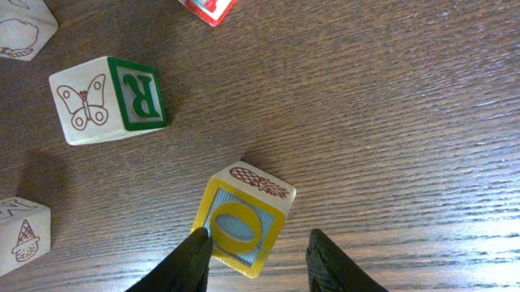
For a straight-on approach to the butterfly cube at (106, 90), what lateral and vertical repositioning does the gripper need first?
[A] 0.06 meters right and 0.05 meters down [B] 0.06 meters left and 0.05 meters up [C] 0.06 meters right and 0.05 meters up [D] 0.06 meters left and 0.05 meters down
B
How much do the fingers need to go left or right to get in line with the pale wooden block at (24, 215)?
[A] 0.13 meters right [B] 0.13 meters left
B
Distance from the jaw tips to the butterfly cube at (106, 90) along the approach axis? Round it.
0.03 meters
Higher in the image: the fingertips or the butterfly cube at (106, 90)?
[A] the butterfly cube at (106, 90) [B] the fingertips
A
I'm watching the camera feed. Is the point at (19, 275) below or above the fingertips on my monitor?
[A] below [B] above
A
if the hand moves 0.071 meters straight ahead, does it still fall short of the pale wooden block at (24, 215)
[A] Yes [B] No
B
